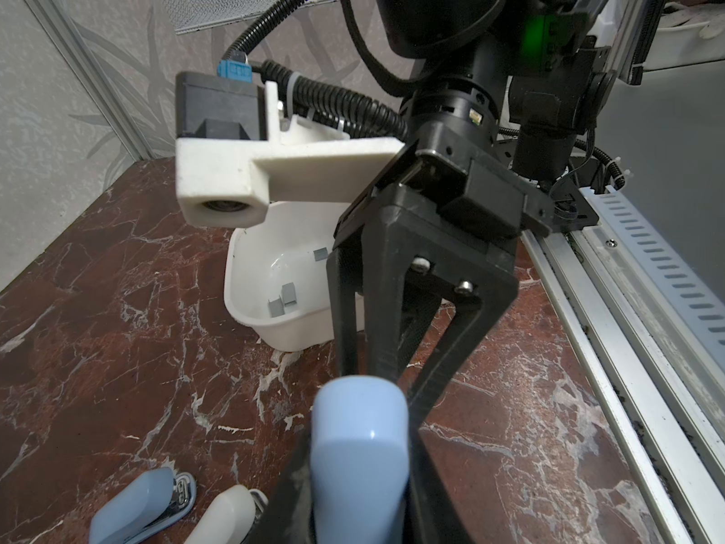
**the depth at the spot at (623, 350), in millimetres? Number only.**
252

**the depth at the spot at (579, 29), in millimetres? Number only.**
172

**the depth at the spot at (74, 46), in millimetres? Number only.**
576

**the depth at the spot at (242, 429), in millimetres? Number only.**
257

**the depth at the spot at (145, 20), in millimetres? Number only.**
565

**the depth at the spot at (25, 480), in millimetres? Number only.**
257

